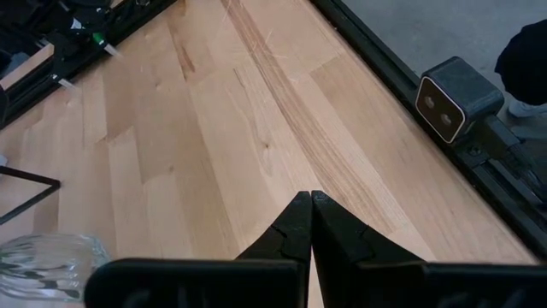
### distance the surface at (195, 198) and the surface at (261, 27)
Approximately 23.3cm.

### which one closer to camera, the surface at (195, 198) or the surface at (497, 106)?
The surface at (497, 106).

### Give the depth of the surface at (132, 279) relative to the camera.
Approximately 3.6cm.

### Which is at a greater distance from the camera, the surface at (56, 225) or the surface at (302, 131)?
The surface at (56, 225).

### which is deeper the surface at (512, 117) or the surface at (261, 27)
The surface at (512, 117).

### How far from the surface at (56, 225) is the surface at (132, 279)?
Approximately 43.3cm.

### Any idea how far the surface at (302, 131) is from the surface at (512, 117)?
Approximately 109.2cm.

